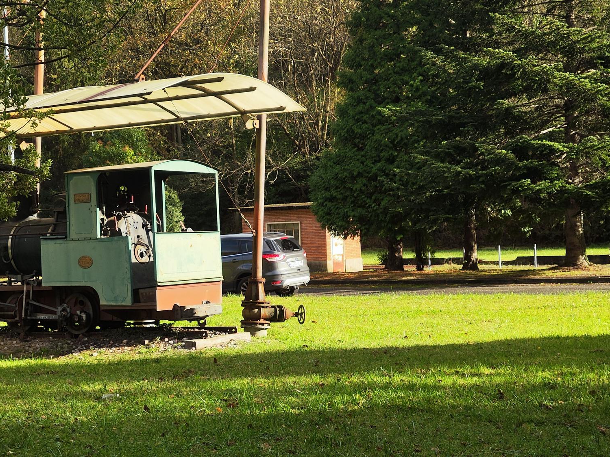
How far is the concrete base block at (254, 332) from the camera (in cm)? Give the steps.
Edges: (244, 331), (267, 333)
Actual size ~ 36.9 cm
Size in pixels = sqrt((267 - 244)**2 + (333 - 331)**2) = 23 px
Focal length ~ 780 px
Depth = focal length * actual size / size in pixels = 780 * 36.9 / 23 = 1251.4 cm
